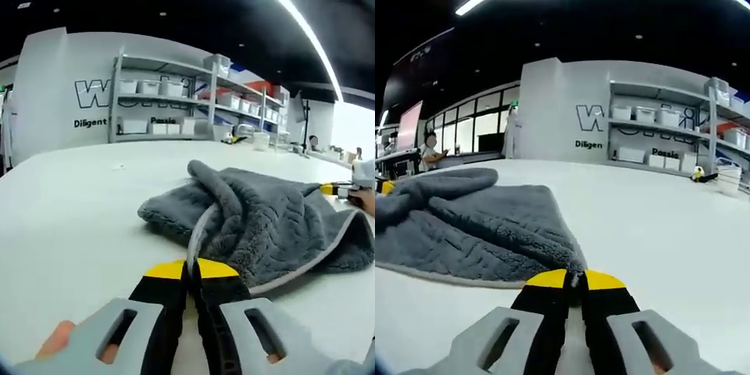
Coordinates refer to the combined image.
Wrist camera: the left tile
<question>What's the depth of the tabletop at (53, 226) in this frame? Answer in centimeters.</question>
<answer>16.2 cm.</answer>
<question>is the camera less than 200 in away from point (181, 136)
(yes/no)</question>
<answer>Yes.</answer>
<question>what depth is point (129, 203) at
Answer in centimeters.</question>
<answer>24.5 cm.</answer>
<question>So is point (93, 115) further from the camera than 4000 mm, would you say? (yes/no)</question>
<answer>No.</answer>
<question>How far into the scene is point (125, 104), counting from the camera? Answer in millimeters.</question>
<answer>2234 mm.</answer>
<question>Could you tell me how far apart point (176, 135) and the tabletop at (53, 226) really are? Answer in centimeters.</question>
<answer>250.5 cm.</answer>
